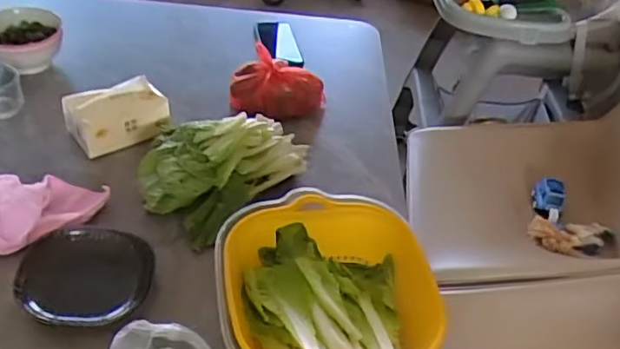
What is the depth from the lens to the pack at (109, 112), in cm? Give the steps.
Opposite edges: (67, 129), (168, 101)
Actual size parallel to the image plane ~ 15.6 cm
Size in the image = sqrt((168 - 67)**2 + (129 - 101)**2) = 105 px
Focal length ~ 590 px
Depth = focal length * actual size / size in the image = 590 * 15.6 / 105 = 87.7 cm
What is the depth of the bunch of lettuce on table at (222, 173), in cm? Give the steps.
Opposite edges: (154, 213), (271, 118)
Actual size parallel to the image plane ~ 20.9 cm
Size in the image = sqrt((271 - 154)**2 + (213 - 118)**2) = 151 px
Depth = focal length * actual size / size in the image = 590 * 20.9 / 151 = 81.7 cm
